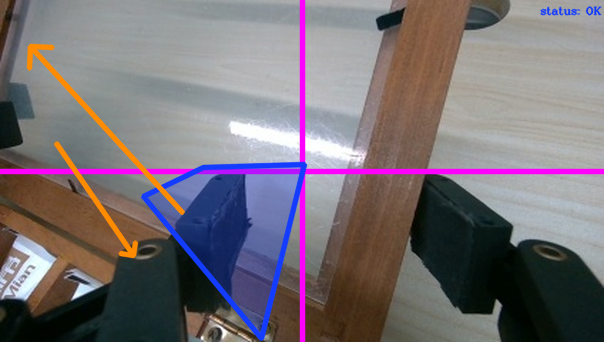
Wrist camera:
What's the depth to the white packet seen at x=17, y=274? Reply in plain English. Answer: The depth of the white packet seen at x=17, y=274 is 15.2cm.
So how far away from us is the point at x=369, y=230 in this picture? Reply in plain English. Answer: Measured from the camera, the point at x=369, y=230 is 8.6cm away.
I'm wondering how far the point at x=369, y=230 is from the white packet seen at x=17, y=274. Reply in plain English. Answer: The estimated distance from the point at x=369, y=230 to the white packet seen at x=17, y=274 is 17.6cm.
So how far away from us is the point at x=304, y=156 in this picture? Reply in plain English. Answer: The depth of the point at x=304, y=156 is 19.1cm.
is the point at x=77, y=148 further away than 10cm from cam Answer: yes
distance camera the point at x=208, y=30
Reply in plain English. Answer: The scene depth at the point at x=208, y=30 is 28.0cm.
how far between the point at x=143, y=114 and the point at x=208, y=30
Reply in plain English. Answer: The real-world distance between the point at x=143, y=114 and the point at x=208, y=30 is approximately 9.9cm.
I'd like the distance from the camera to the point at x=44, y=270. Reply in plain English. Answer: The camera sees the point at x=44, y=270 at a depth of 15.0cm.
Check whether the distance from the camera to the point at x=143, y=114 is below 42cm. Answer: yes
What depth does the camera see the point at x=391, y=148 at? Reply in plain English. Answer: Measured from the camera, the point at x=391, y=148 is 8.5cm away.
